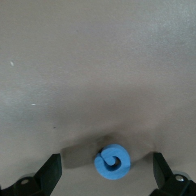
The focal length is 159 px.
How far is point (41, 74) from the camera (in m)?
0.140
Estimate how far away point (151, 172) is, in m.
0.151
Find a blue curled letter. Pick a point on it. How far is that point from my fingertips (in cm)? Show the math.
Where the fingertips would meet: at (107, 156), depth ≈ 16.4 cm
Blue curled letter: at (112, 161), depth ≈ 14.5 cm
Ahead = object depth - fingertip depth = 14.5 - 16.4 = -1.9 cm
Right of the fingertips ≈ 0.6 cm
Down from the fingertips ≈ -0.2 cm
Total distance = sqrt(ahead^2 + right^2 + down^2) = sqrt((-1.9)^2 + 0.6^2 + (-0.2)^2) = 2.0 cm
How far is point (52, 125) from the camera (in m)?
0.147
